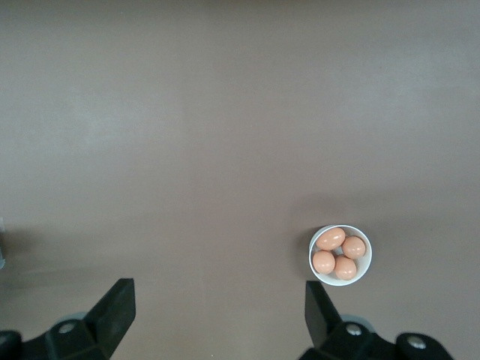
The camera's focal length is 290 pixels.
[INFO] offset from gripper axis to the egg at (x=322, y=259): right 16 centimetres, down 13 centimetres
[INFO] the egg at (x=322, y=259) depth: 53 centimetres
